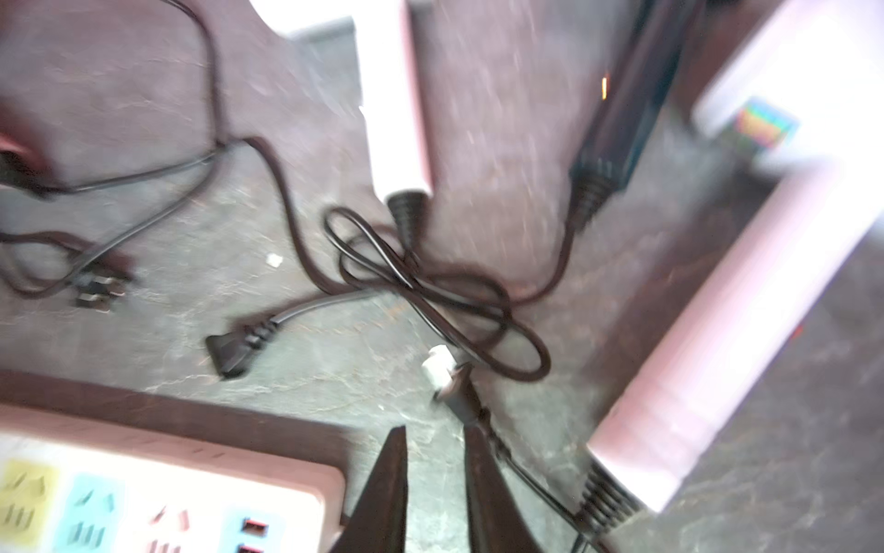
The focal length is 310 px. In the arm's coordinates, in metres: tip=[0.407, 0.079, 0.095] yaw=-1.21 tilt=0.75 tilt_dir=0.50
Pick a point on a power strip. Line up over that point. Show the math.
Power strip: pixel (102, 488)
Where the gripper would land: (454, 416)
Error right in the image ≈ -0.174 m
Error up in the image ≈ -0.033 m
Image right, in the arm's axes = (cos(yaw), sin(yaw)) = (cos(-1.21), sin(-1.21)) = (0.353, -0.936)
Image up, in the arm's axes = (-sin(yaw), cos(yaw)) = (0.936, 0.353)
Move = error right × image right + error up × image up = -0.174 × (0.353, -0.936) + (-0.033) × (0.936, 0.353) = (-0.092, 0.151) m
Goal = tip + move = (0.407, 0.079) + (-0.092, 0.151) = (0.315, 0.230) m
Distance to move = √((-0.092)² + 0.151²) = 0.177 m
Lined up to begin with (within 0.02 m)? 0.177 ≥ 0.02, so no
